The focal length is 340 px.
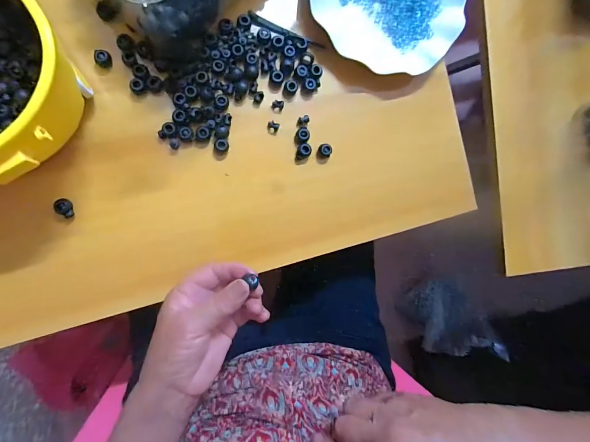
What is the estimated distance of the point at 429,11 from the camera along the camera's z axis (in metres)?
0.39

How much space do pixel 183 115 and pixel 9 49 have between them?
0.526 ft

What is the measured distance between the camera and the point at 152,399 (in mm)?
271

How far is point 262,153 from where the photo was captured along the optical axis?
367mm

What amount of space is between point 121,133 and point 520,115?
0.46 m

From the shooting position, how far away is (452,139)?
0.41m

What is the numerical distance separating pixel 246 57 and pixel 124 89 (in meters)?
0.13

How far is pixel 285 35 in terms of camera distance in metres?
0.37

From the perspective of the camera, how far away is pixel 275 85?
0.37m

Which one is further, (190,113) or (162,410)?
(190,113)

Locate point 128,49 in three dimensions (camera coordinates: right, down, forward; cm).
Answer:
(-16.8, -17.3, 33.0)

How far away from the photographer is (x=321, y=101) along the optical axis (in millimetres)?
381

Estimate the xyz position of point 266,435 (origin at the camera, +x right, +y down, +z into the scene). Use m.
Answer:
(-0.028, 0.204, 0.318)

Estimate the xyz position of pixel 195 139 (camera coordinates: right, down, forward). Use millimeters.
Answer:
(-104, -85, 345)

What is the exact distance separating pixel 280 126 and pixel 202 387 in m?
0.27

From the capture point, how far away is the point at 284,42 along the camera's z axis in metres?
0.36

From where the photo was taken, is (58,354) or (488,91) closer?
(488,91)

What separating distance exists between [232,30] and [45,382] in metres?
0.66

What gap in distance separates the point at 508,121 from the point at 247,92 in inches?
12.74

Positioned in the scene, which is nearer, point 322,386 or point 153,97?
point 153,97

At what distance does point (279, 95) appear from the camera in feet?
1.22

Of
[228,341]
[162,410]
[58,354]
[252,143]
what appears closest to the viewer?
[162,410]

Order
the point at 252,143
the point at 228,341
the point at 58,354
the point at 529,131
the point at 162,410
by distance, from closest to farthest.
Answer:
1. the point at 162,410
2. the point at 228,341
3. the point at 252,143
4. the point at 529,131
5. the point at 58,354
